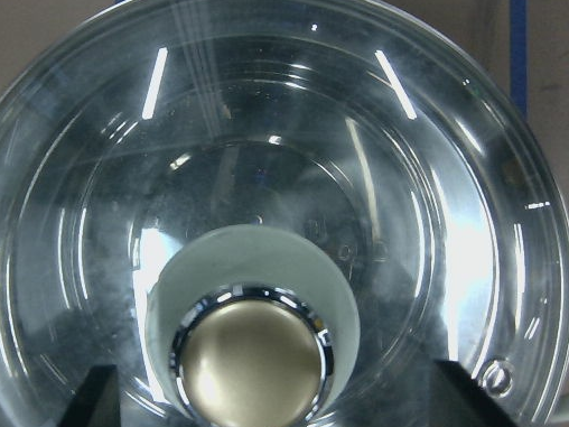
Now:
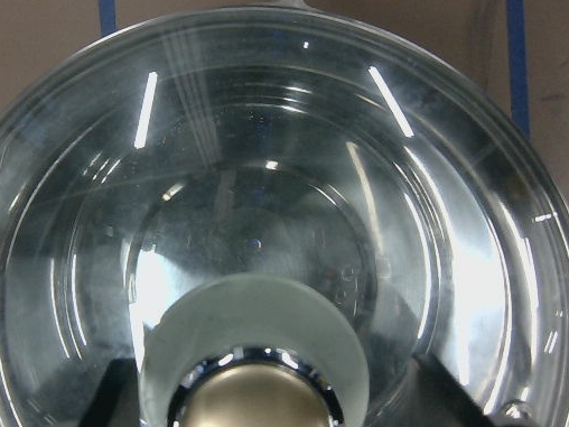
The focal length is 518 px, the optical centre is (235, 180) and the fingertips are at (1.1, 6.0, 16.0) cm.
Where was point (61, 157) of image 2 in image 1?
[72, 122]
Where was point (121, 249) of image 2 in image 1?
[127, 216]
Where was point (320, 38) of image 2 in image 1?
[327, 10]
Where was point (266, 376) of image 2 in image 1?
[265, 312]
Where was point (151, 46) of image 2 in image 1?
[162, 14]
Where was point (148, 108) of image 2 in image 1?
[157, 78]
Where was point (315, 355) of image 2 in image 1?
[311, 302]
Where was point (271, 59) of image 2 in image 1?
[279, 30]
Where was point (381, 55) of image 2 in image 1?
[385, 28]
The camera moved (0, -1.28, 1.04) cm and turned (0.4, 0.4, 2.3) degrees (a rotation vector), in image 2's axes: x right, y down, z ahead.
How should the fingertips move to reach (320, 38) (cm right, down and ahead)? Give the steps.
Same point in image 1: (327, 10)
Lens distortion: small
With the camera's turn undone = (327, 10) rotated by (-0.4, -0.4, -2.3) degrees = (316, 11)
Shift in y = 11 − 38 = -27 px
Pixels from centre = 11 − 180 = -169 px
Depth = (focal length × move down − pixels from centre × move ahead) / shift = (518 × (-1.28) − (-169) × 1.04) / (-27) = (-663.04 − (-175.76)) / (-27) = -487.28 / (-27) = 18.0 cm
Right of the camera = (x − centre x) × depth / focal length = (320 − 235) × 18.0 / 518 = 3.0 cm
Down from the camera = (y − centre y) × depth / focal length = (38 − 180) × 18.0 / 518 = -4.9 cm
From the fingertips = (right, down, depth) − fingertips = (3.0, -4.9, 18.0) − (1.1, 6.0, 16.0) = (1.9, -10.9, 2.0) cm
Would the fingertips close on that exact spot? no
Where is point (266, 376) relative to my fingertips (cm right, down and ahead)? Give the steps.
Same point in image 1: (265, 312)
Lens distortion: small
With the camera's turn undone = (265, 312) rotated by (-0.4, -0.4, -2.3) degrees = (267, 315)
Shift in y = 315 − 376 = -61 px
Pixels from centre = 315 − 180 = 135 px
Depth = (focal length × move down − pixels from centre × move ahead) / shift = (518 × (-1.28) − 135 × 1.04) / (-61) = (-663.04 − 140.4) / (-61) = -803.44 / (-61) = 13.2 cm
Right of the camera = (x − centre x) × depth / focal length = (266 − 235) × 13.2 / 518 = 0.8 cm
Down from the camera = (y − centre y) × depth / focal length = (376 − 180) × 13.2 / 518 = 5.0 cm
From the fingertips = (right, down, depth) − fingertips = (0.8, 5.0, 13.2) − (1.1, 6.0, 16.0) = (-0.3, -1.0, -2.8) cm
Would the fingertips close on that exact spot? maybe
